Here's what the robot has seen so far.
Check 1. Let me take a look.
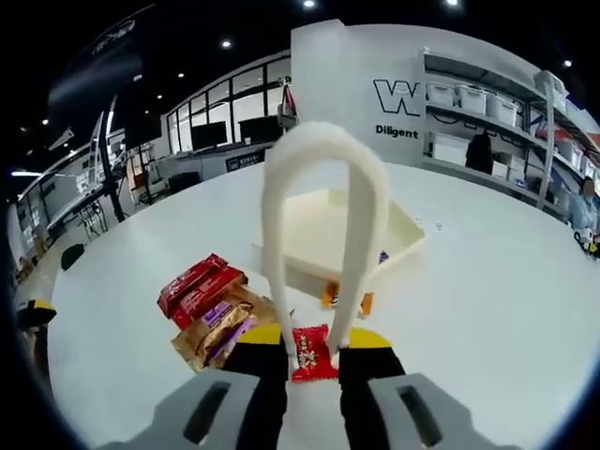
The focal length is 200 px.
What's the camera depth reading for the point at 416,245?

Looks like 19.5 cm.

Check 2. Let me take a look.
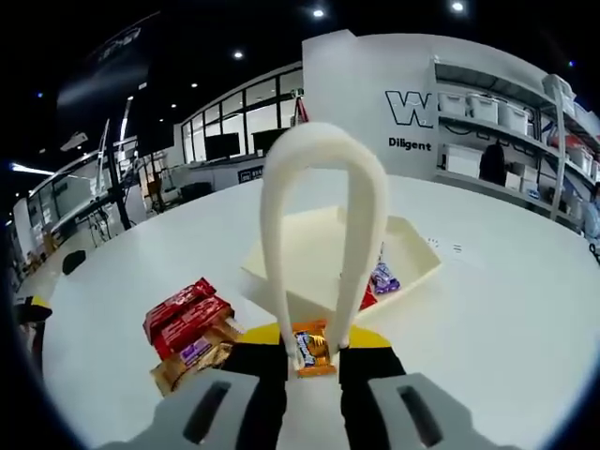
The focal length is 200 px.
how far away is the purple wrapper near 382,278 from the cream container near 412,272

Estimated: 4.8 cm.

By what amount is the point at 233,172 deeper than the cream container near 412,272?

About 168.7 cm.

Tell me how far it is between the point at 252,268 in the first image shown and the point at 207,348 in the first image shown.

Somewhere around 11.5 cm.

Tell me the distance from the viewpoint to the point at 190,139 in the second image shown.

Somewhere near 442.0 cm.

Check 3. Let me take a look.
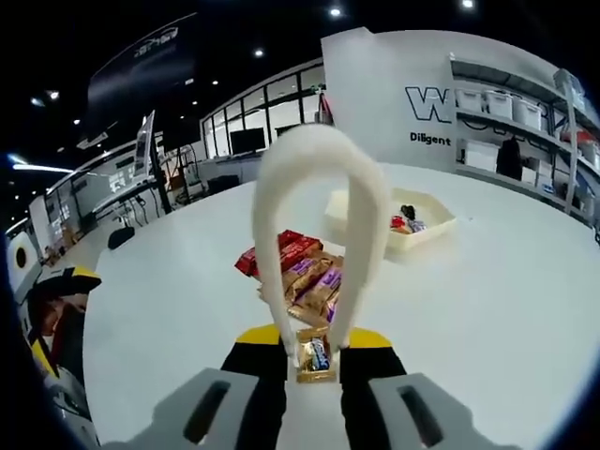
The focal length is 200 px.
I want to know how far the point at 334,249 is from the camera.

Somewhere near 25.5 cm.

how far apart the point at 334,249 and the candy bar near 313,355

That's roughly 15.5 cm.

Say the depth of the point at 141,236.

Roughly 37.0 cm.

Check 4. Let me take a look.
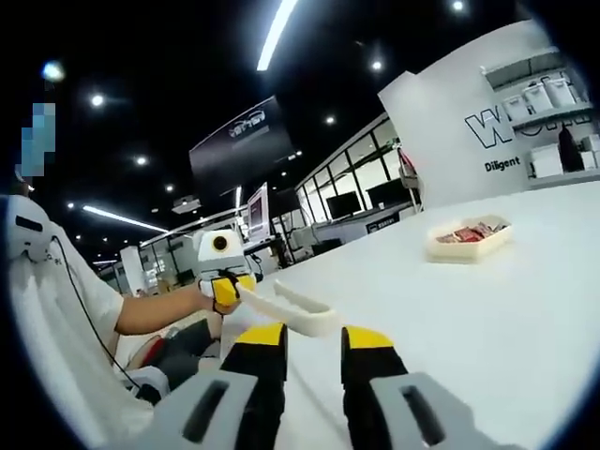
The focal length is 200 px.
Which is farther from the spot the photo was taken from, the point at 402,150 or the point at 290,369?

the point at 402,150

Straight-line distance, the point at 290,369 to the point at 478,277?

Estimated: 28.6 cm.

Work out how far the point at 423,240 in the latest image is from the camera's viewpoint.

I'd estimate 48.7 cm.

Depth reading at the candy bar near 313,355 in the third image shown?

About 11.6 cm.

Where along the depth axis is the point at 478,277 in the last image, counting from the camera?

I'd estimate 20.9 cm.

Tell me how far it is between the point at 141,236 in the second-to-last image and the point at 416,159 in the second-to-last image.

Roughly 251.4 cm.

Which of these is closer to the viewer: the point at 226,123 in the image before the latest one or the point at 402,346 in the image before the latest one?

It looks like the point at 402,346 in the image before the latest one is nearer.

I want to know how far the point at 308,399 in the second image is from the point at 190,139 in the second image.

The distance is about 624.6 cm.

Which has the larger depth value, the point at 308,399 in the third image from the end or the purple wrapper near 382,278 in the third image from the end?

The farther one is the purple wrapper near 382,278 in the third image from the end.

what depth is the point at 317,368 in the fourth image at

17.6 cm, roughly.

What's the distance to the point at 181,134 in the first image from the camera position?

It's 438.3 cm away.

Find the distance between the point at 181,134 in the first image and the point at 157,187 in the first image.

My estimate is 245.5 cm.

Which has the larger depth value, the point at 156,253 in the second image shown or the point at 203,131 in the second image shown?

The point at 203,131 in the second image shown lies farther out.

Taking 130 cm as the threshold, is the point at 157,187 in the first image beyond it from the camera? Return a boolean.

True

